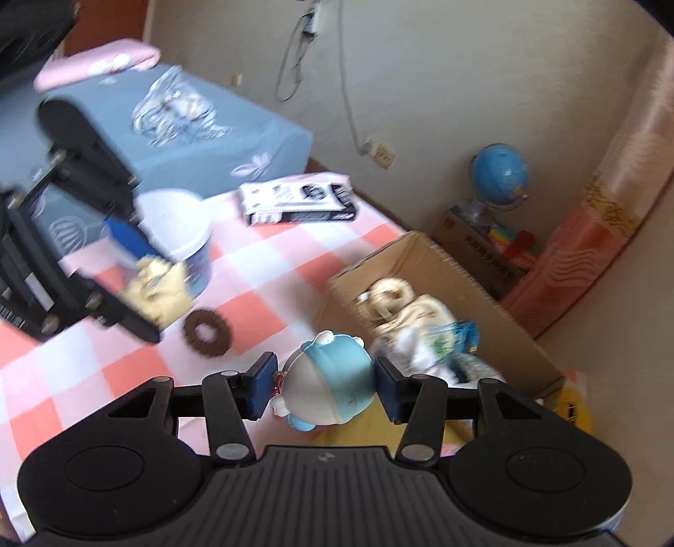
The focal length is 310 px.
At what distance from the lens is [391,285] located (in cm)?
33.2

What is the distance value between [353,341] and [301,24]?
5.479 feet

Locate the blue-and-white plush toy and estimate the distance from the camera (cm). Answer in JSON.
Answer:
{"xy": [326, 379], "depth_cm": 12.8}

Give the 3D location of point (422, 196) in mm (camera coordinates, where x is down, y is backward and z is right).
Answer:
(-383, -1227, 402)

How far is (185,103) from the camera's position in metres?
0.679

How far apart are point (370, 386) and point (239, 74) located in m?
2.075

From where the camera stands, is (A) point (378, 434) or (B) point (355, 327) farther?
(B) point (355, 327)

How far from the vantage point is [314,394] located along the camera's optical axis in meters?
0.128

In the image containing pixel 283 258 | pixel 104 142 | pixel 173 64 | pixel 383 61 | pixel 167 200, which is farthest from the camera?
pixel 173 64

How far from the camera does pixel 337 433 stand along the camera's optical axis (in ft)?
0.577

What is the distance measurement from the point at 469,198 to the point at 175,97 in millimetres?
1071

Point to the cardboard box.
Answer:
(497, 303)

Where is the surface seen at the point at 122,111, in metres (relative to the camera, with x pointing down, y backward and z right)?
(-0.542, -0.696, -0.622)

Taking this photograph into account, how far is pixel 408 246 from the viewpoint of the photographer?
0.331 metres

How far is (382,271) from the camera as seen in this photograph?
330 mm

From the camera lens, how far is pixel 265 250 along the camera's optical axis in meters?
0.354

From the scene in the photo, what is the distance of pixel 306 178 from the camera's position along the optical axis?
0.490 meters

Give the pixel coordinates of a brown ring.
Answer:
(207, 333)

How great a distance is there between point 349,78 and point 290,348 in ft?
4.418

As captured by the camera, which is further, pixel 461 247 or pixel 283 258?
pixel 461 247
